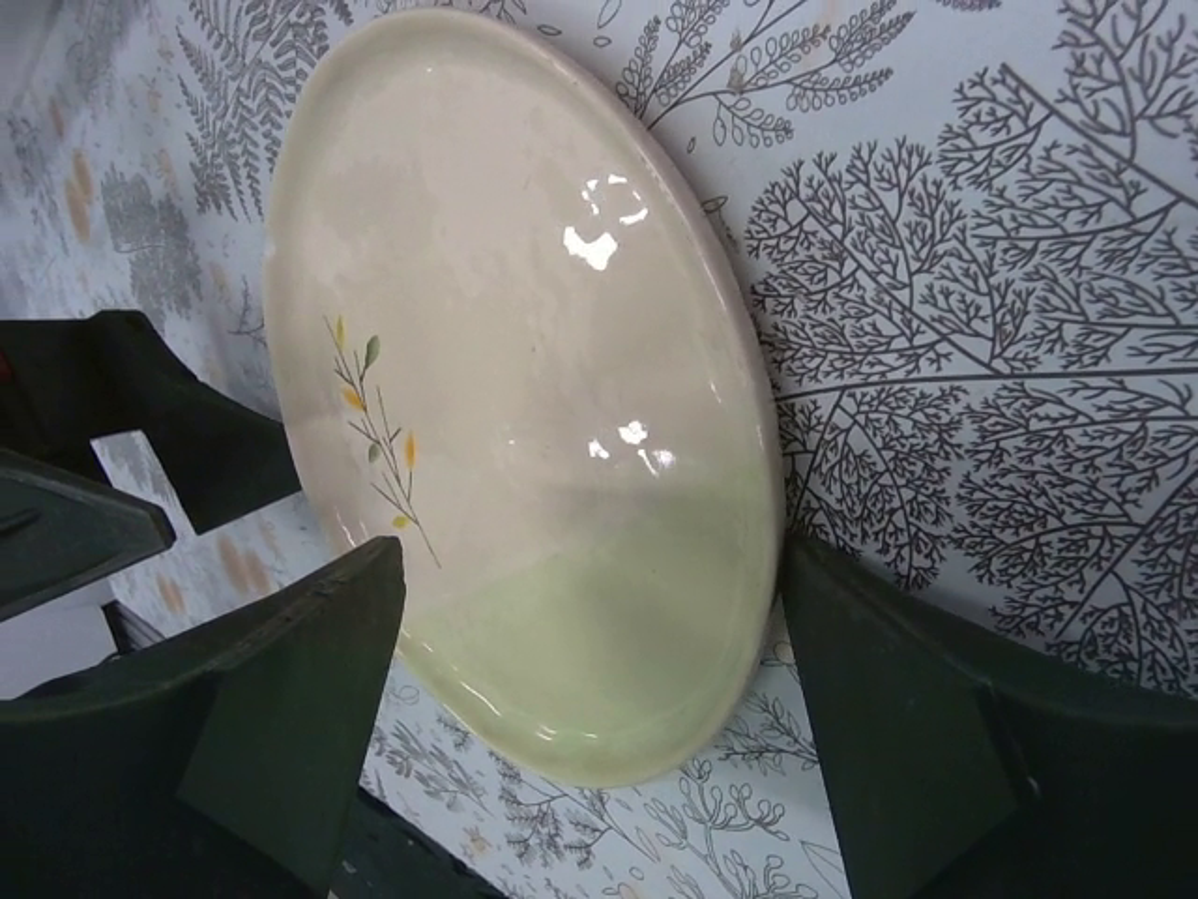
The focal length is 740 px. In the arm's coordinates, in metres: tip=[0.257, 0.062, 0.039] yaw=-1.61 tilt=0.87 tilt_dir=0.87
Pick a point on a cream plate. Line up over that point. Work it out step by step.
Cream plate: pixel (517, 360)
Going straight down, the gripper lands at: (661, 517)
Error right in the picture ~ -0.045 m
Error up in the picture ~ 0.028 m
Picture right, in the arm's axes = (cos(yaw), sin(yaw)) = (cos(-1.61), sin(-1.61)) = (-0.039, -0.999)
Picture up, in the arm's axes = (-sin(yaw), cos(yaw)) = (0.999, -0.039)
Move = error right * picture right + error up * picture up = -0.045 * (-0.039, -0.999) + 0.028 * (0.999, -0.039) = (0.030, 0.044) m
Target = tip + move = (0.257, 0.062) + (0.030, 0.044) = (0.287, 0.106) m
Length of the move = sqrt(0.030**2 + 0.044**2) = 0.053 m
Lined up to begin with (within 0.02 m)? 0.053 >= 0.02, so no
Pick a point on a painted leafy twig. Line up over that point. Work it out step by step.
Painted leafy twig: pixel (388, 454)
Going straight down, the gripper lands at: (661, 517)
Error right in the picture ~ -0.112 m
Error up in the picture ~ -0.014 m (measured in the arm's xy plane; from this camera angle, the point appears above the landing spot)
Picture right, in the arm's axes = (cos(yaw), sin(yaw)) = (cos(-1.61), sin(-1.61)) = (-0.039, -0.999)
Picture up, in the arm's axes = (-sin(yaw), cos(yaw)) = (0.999, -0.039)
Move = error right * picture right + error up * picture up = -0.112 * (-0.039, -0.999) + (-0.014) * (0.999, -0.039) = (-0.010, 0.112) m
Target = tip + move = (0.257, 0.062) + (-0.010, 0.112) = (0.247, 0.174) m
Length of the move = sqrt((-0.010)**2 + 0.112**2) = 0.112 m
Lined up to begin with (within 0.02 m)? 0.112 >= 0.02, so no
